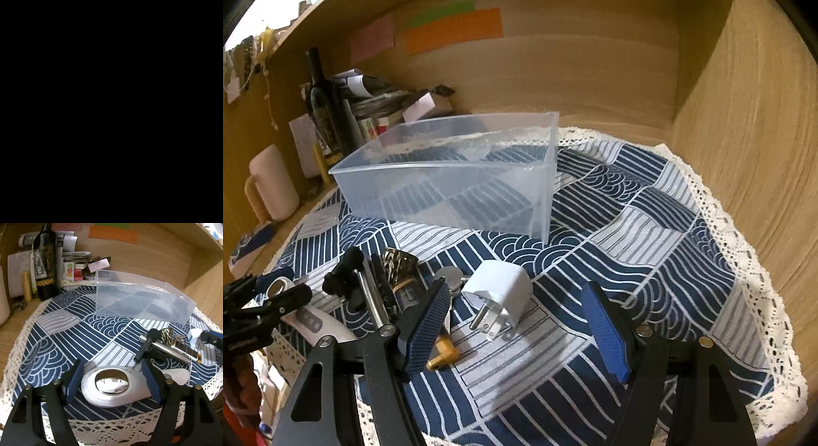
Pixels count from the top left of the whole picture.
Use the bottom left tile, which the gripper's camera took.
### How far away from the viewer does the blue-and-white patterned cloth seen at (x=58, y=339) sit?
It's about 14.7 centimeters away.

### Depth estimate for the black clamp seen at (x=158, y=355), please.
15.0 centimeters, roughly.

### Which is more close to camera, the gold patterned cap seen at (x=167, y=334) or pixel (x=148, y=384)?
Pixel (x=148, y=384) is in front.

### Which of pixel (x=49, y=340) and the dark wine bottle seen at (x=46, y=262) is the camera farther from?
The dark wine bottle seen at (x=46, y=262) lies farther out.

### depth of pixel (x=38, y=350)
The camera is 12.5 centimeters from pixel (x=38, y=350).

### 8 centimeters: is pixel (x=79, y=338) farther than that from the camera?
Yep.

